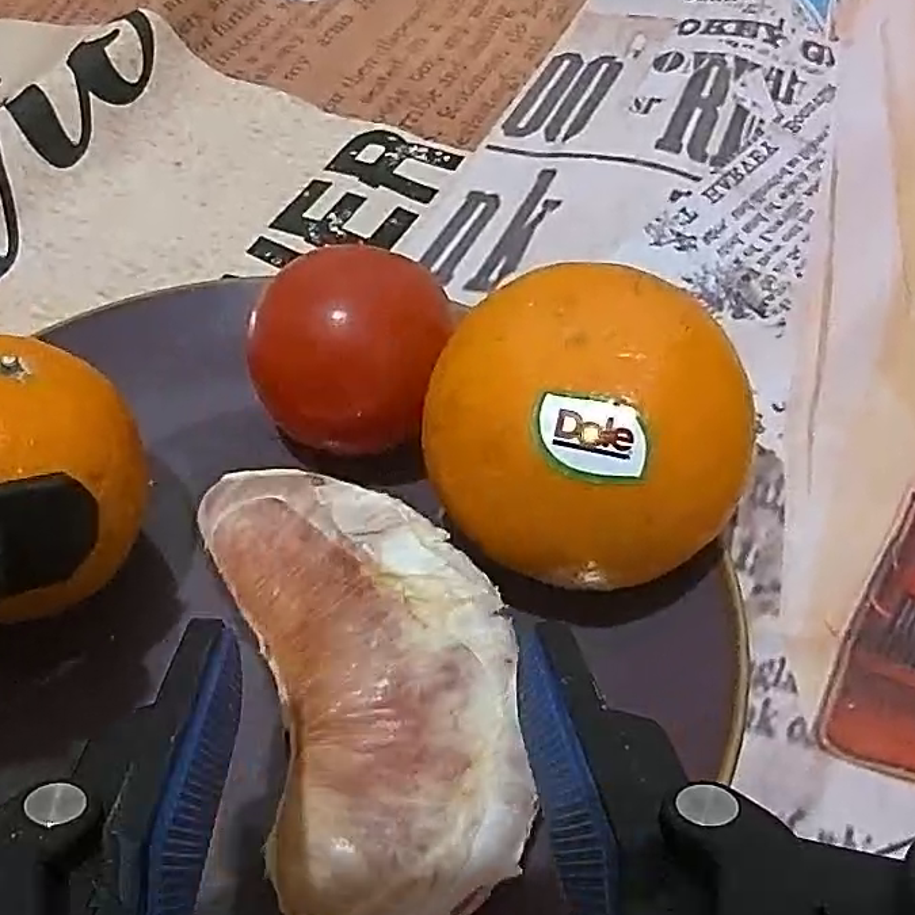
If the mandarin at pixel [587, 442] were shoved straight away from the peeled pomelo segment, which way would it slide in the camera's view, left or right?
a: left
b: right
b
If the mandarin at pixel [587, 442] were turned to face the tomato at pixel [346, 332], would it be facing to the right or left in the photo?
a: right
b: left
b
In a y-up frame laid over the photo, is the y component of the offset vector from the peeled pomelo segment toward the tomato at pixel [346, 332] positive or negative?
a: positive
b: negative
a
